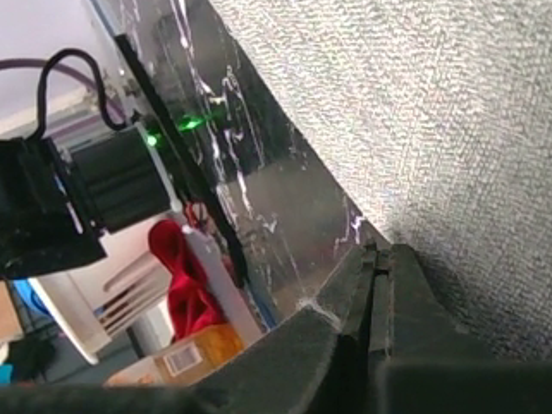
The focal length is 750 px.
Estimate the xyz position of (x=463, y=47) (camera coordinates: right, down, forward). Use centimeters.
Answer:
(2.5, -2.1, 9.6)

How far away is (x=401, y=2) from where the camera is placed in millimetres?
107

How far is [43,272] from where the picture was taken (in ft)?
1.632

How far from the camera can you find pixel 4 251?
471 millimetres

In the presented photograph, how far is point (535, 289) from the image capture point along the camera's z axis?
0.346 feet

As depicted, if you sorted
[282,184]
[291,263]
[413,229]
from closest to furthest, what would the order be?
[413,229]
[282,184]
[291,263]

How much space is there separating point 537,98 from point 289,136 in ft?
0.471

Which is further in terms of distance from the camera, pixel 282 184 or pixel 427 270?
pixel 282 184

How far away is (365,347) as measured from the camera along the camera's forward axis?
0.321 feet

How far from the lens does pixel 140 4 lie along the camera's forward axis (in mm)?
402

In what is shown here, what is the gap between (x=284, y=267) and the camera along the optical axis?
0.328 m

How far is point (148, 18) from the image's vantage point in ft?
1.298

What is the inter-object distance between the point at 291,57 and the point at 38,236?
13.91 inches

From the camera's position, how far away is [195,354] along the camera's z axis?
0.797 m

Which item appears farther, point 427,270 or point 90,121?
point 90,121

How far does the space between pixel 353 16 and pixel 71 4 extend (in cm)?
69.0

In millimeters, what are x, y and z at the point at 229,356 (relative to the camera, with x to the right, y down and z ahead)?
(-44, 153, 796)

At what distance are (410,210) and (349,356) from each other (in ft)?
0.160

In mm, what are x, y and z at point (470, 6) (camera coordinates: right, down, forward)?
(24, -25, 91)

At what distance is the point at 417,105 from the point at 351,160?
0.037 m

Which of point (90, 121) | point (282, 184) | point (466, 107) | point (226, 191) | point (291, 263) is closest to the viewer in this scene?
point (466, 107)

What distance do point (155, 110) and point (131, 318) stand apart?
0.509 meters
